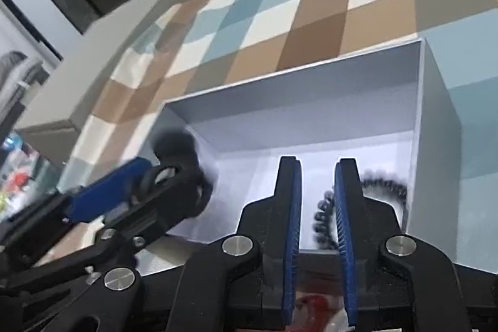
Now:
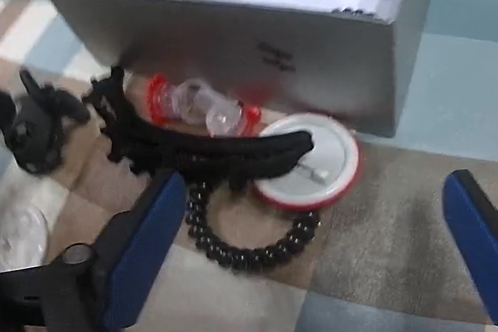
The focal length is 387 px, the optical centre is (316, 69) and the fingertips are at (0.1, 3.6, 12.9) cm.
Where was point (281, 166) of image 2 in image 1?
out of view
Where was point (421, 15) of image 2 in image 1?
[455, 161]
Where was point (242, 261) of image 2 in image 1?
out of view
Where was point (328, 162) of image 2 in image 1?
out of view
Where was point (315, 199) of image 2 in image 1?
out of view
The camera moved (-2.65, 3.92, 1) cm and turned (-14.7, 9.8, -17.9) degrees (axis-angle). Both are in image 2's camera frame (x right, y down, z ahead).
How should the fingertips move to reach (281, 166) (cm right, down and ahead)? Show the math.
Match in image 1: out of view, so can't triangulate
Depth by eye ~ 12.8 cm
Right of the camera = (x - centre x) * depth / focal length = (281 - 316) * 12.8 / 387 = -1.2 cm
Down from the camera = (y - centre y) * depth / focal length = (166 - 69) * 12.8 / 387 = 3.2 cm
Offset = (right, down, depth) - fingertips = (-1.2, 3.2, 12.8) - (0.1, 3.6, 12.9) = (-1.3, -0.4, -0.1) cm
Between the fingers? yes
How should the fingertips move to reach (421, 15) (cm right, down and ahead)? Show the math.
Match in image 1: (455, 161)
Lens distortion: too large to triangulate
Depth by eye ~ 16.3 cm
Right of the camera = (x - centre x) * depth / focal length = (421 - 316) * 16.3 / 387 = 4.4 cm
Down from the camera = (y - centre y) * depth / focal length = (15 - 69) * 16.3 / 387 = -2.3 cm
Offset = (right, down, depth) - fingertips = (4.4, -2.3, 16.3) - (0.1, 3.6, 12.9) = (4.3, -5.9, 3.4) cm
Between the fingers? no
